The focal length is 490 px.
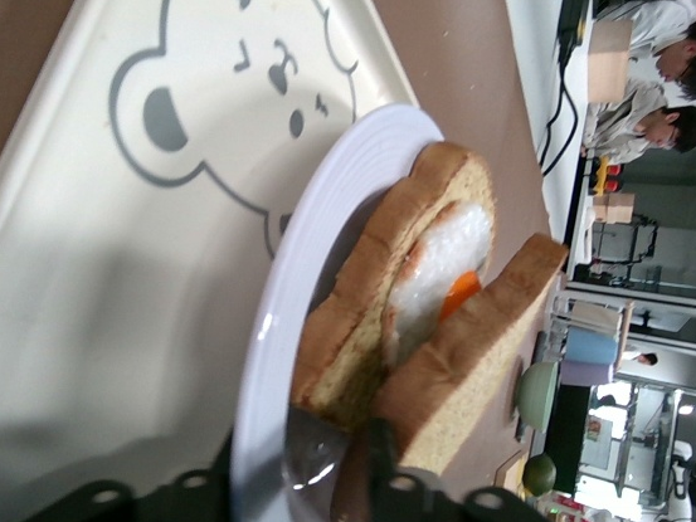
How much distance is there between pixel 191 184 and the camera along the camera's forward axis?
0.479ft

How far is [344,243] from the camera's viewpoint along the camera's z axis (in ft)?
0.52

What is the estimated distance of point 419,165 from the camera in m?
0.19

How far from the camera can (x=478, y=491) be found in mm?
113

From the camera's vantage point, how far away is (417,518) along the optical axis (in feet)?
0.33

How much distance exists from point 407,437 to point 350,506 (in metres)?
0.03

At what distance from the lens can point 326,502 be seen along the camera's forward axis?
166 millimetres

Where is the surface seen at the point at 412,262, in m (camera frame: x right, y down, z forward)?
(0.023, 0.001, 0.175)

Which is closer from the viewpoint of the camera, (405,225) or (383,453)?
(383,453)

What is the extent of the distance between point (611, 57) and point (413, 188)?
53.92 inches

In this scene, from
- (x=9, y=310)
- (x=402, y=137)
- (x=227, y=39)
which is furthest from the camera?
(x=402, y=137)

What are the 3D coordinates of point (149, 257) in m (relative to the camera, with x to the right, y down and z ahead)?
(-0.055, -0.001, 0.135)

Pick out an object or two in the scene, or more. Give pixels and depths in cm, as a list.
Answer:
- fried egg (441, 264): 19.3 cm

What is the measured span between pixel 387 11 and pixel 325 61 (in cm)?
6.7

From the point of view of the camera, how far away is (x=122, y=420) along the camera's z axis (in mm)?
133

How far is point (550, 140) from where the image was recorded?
81.5 centimetres

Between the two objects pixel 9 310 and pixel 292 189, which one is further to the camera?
pixel 292 189

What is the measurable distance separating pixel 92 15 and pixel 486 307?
16.2 centimetres
